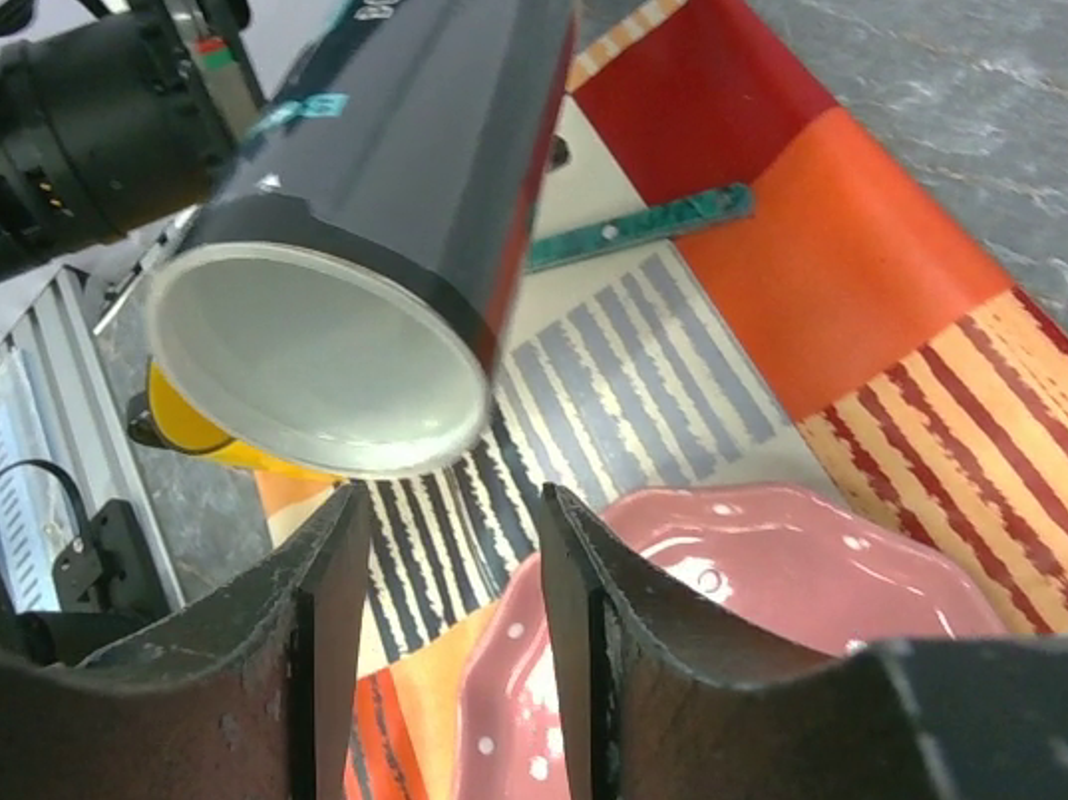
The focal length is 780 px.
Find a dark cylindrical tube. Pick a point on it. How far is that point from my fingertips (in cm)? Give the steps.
Where the fingertips would meet: at (455, 504), depth: about 14.9 cm
Dark cylindrical tube: at (325, 253), depth: about 12.2 cm
Ahead = object depth - fingertip depth = 12.2 - 14.9 = -2.7 cm
Right of the fingertips: about -2.0 cm
Down from the fingertips: about -4.3 cm
Distance = sqrt(ahead^2 + right^2 + down^2) = sqrt((-2.7)^2 + (-2.0)^2 + (-4.3)^2) = 5.5 cm
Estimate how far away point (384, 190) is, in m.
0.133
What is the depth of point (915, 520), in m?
0.247
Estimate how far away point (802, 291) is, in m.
0.283
